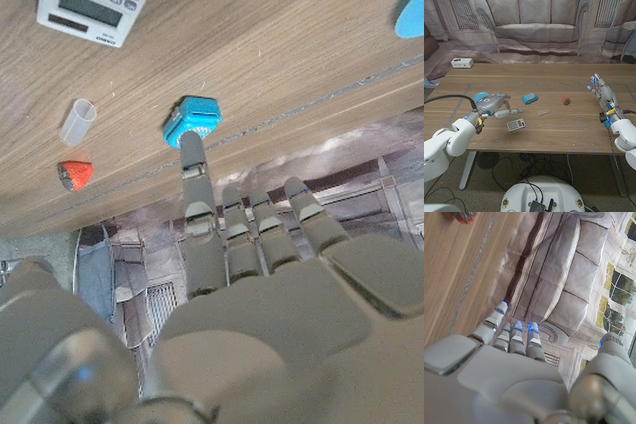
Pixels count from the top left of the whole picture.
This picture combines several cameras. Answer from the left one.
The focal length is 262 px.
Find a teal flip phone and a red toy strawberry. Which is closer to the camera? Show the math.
Teal flip phone: at (193, 120), depth ≈ 30.9 cm
Red toy strawberry: at (73, 174), depth ≈ 39.8 cm
Compare the depths: 30.9 < 39.8
Closer to the camera: teal flip phone
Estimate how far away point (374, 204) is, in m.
0.636
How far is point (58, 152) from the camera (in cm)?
36.9
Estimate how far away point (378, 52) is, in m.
0.319
